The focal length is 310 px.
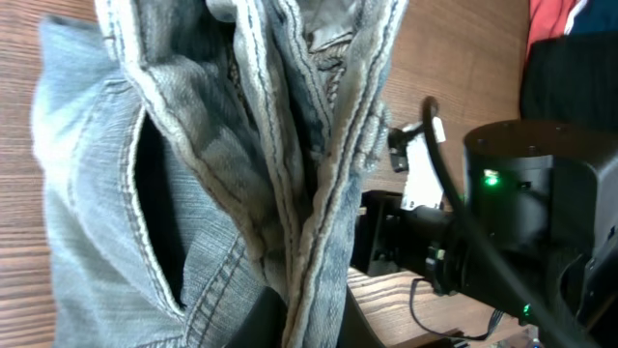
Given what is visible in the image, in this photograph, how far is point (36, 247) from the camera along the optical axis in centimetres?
22.9

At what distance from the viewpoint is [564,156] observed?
0.139 m

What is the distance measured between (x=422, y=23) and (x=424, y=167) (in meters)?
0.217

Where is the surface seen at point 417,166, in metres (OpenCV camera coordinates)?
(0.088, -0.007, 0.255)

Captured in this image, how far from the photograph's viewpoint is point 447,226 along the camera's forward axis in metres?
0.221

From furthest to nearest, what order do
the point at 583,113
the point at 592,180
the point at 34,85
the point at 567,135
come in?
the point at 583,113 > the point at 34,85 > the point at 567,135 > the point at 592,180

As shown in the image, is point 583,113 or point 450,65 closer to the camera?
point 450,65

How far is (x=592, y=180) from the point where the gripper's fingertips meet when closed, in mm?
131

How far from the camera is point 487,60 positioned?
44.6 cm

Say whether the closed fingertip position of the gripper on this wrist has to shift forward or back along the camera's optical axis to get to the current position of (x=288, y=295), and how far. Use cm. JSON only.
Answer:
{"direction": "back", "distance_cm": 1.8}

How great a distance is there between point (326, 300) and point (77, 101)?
0.238 metres

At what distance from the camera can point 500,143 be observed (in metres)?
0.163

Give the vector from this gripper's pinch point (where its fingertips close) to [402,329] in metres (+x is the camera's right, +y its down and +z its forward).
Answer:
(0.134, 0.189, 0.354)

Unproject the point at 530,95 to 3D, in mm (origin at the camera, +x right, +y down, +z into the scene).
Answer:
(350, -126, 491)

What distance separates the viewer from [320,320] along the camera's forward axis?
7.0cm

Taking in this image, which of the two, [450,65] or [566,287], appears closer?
[566,287]

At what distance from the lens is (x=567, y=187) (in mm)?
141

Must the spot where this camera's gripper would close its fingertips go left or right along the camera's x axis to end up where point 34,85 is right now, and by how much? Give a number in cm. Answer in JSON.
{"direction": "left", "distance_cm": 18.9}

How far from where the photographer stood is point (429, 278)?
229 millimetres

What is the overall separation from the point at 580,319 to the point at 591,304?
0.012 meters

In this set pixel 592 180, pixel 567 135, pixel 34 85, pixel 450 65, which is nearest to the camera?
pixel 592 180

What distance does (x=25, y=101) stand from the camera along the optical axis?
21.3 cm

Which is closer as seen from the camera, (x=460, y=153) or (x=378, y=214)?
(x=378, y=214)

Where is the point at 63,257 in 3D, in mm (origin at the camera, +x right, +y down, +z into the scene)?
(-184, 62, 231)

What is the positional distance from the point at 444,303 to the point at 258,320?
0.510 meters

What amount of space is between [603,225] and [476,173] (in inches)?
2.27

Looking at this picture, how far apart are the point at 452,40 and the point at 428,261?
315 mm
